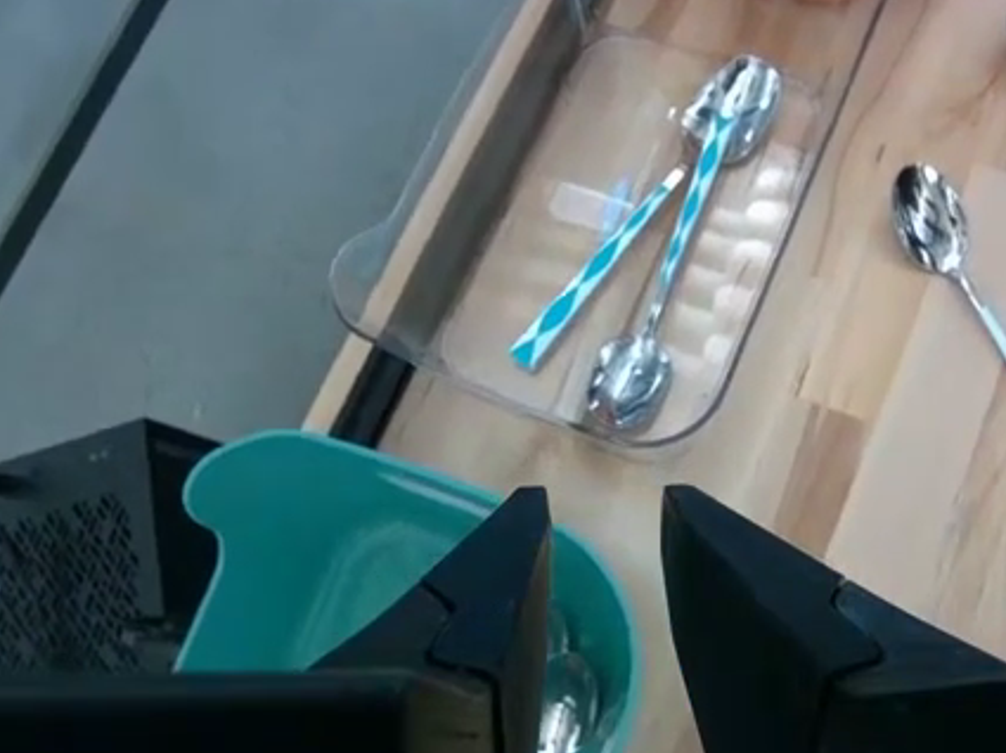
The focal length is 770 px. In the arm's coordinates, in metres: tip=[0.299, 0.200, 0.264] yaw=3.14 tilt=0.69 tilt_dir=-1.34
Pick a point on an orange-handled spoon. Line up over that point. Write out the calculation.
Orange-handled spoon: at (983, 311)
Spot straight below the gripper: (668, 606)
Offset right in the picture ≈ 0.157 m
Offset up in the picture ≈ 0.133 m
Picture right, in the arm's axes = (cos(yaw), sin(yaw)) = (cos(3.14), sin(3.14)) = (-1.000, 0.002)
Picture up, in the arm's axes = (-sin(yaw), cos(yaw)) = (-0.002, -1.000)
Move = offset right × picture right + offset up × picture up = 0.157 × (-1.000, 0.002) + 0.133 × (-0.002, -1.000) = (-0.157, -0.133) m
Goal = tip + move = (0.299, 0.200) + (-0.157, -0.133) = (0.142, 0.067) m
Distance to move = √((-0.157)² + (-0.133)²) = 0.206 m
Lined up before the move (within 0.02 m)? 0.206 ≥ 0.02, so no
